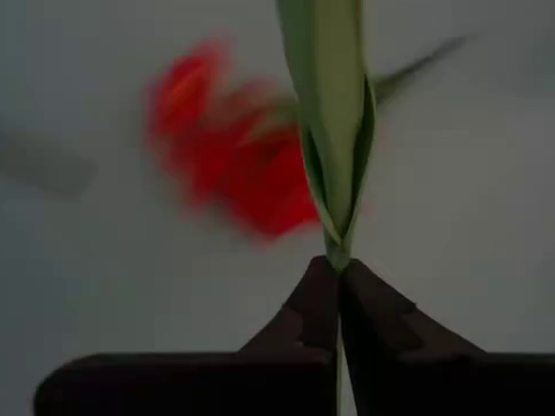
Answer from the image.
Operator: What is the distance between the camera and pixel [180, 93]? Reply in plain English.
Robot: The range from the camera to pixel [180, 93] is 20.7 cm.
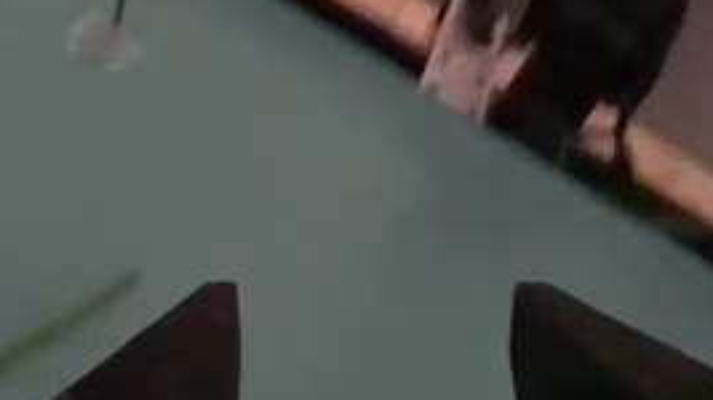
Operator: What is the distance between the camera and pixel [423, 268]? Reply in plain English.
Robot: The range from the camera to pixel [423, 268] is 48.7 cm.
